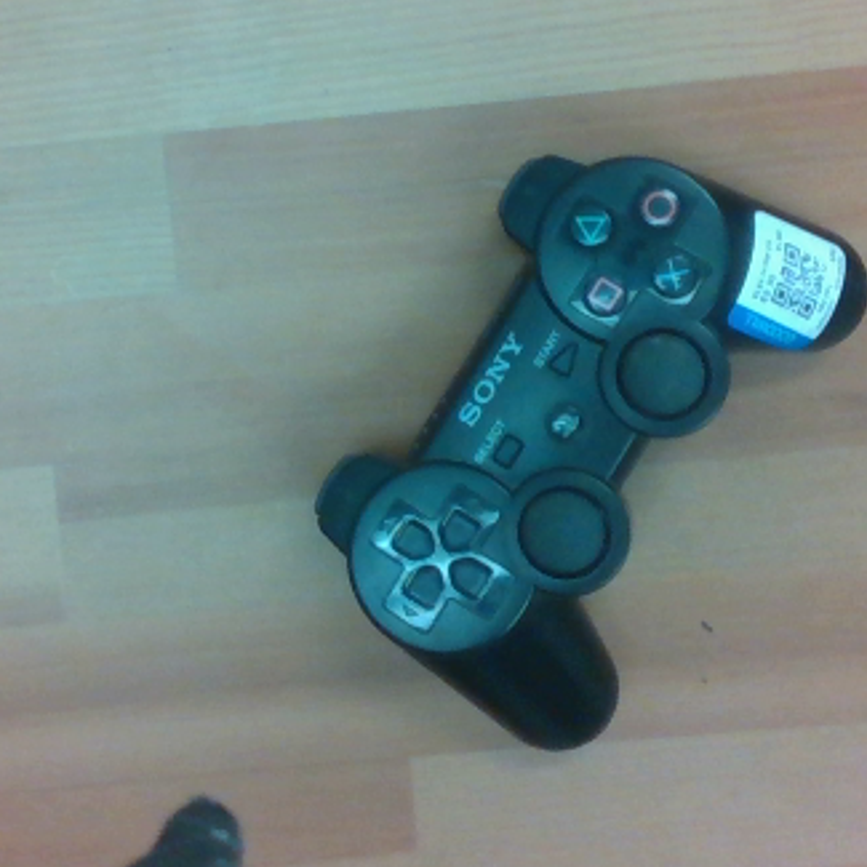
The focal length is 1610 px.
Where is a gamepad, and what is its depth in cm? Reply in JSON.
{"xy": [476, 537], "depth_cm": 36.8}
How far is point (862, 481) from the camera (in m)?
0.409
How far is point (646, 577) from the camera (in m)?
0.410
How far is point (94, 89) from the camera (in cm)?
41.7
